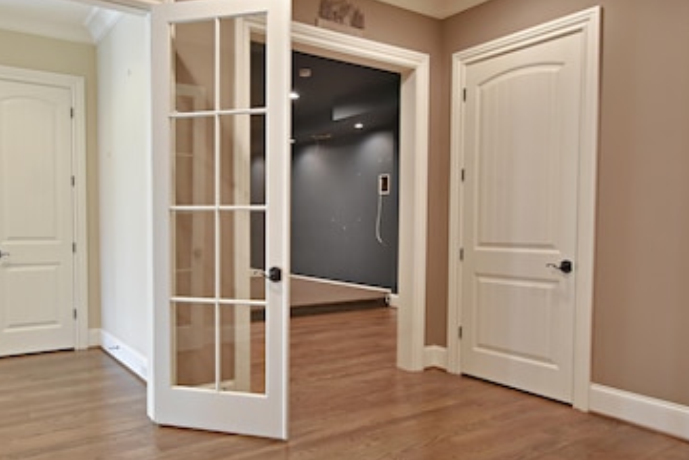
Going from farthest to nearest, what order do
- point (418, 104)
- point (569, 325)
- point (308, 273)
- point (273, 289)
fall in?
point (308, 273) > point (418, 104) > point (569, 325) > point (273, 289)

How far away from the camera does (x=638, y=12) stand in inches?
125

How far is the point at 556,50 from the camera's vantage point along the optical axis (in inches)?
139

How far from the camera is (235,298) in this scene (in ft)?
9.60

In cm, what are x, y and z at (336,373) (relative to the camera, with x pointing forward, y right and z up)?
(405, -8, -114)

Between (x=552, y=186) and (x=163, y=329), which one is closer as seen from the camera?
(x=163, y=329)

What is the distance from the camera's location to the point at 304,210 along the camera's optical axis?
9.63 m

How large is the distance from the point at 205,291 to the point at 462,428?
169 cm

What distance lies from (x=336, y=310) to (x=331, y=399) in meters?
3.37

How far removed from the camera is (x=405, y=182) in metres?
4.19

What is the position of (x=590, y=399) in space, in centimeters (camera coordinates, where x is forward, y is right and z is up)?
(332, 151, -107)

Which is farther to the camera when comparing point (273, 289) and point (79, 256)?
point (79, 256)

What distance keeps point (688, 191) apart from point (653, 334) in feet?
2.69

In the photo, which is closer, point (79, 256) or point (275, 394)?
point (275, 394)

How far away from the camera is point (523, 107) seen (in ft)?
12.1

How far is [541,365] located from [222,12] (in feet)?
9.84

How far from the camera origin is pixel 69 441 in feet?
8.54

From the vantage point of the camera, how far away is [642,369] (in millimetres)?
3134

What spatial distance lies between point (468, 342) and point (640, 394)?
119cm

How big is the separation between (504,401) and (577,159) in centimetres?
164

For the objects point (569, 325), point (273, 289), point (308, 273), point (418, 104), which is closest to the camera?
point (273, 289)

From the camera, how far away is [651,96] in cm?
311

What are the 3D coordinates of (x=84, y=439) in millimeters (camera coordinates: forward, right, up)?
(2632, -1416, -1143)
